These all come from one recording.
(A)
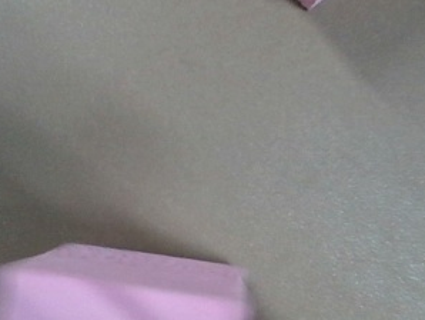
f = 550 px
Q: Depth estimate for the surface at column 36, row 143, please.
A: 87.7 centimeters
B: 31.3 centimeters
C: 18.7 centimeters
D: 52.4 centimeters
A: C: 18.7 centimeters
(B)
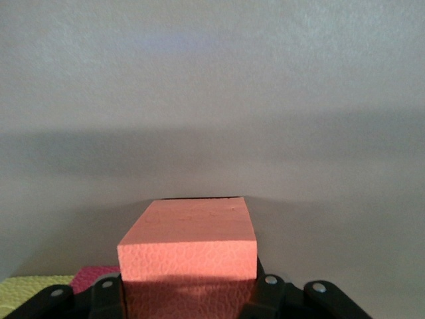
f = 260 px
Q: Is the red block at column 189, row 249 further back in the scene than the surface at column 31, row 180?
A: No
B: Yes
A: A: No
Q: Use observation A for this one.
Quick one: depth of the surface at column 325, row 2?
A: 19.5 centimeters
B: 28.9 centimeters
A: A: 19.5 centimeters
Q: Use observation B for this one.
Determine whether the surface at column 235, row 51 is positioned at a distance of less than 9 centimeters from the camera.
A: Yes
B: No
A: B: No
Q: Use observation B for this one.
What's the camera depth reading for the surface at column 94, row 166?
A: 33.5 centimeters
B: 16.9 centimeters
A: B: 16.9 centimeters
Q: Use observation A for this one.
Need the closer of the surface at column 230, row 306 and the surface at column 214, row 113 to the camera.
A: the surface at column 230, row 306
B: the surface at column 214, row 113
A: A: the surface at column 230, row 306
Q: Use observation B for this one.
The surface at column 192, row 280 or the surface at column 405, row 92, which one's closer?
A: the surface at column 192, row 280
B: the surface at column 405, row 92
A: A: the surface at column 192, row 280
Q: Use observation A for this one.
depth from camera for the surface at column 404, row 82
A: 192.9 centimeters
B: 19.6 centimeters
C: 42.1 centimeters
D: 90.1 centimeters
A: B: 19.6 centimeters
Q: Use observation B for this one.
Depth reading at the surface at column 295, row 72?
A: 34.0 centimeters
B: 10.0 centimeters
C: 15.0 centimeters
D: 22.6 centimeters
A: C: 15.0 centimeters
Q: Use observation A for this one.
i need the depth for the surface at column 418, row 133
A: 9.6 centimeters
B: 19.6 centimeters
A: B: 19.6 centimeters
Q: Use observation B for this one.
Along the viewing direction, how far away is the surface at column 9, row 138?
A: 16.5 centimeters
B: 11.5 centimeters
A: A: 16.5 centimeters
